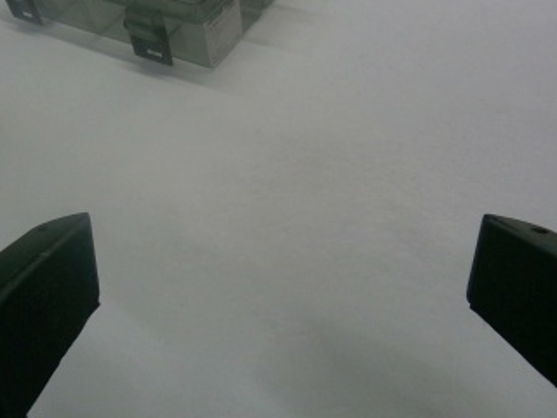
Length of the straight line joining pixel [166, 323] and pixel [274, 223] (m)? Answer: ~0.063 metres.
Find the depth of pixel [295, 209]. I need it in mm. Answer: ~175 millimetres.
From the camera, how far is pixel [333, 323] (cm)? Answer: ~14.9 centimetres.
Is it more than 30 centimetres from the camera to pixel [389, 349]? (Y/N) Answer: N.
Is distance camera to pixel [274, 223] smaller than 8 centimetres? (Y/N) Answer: N.
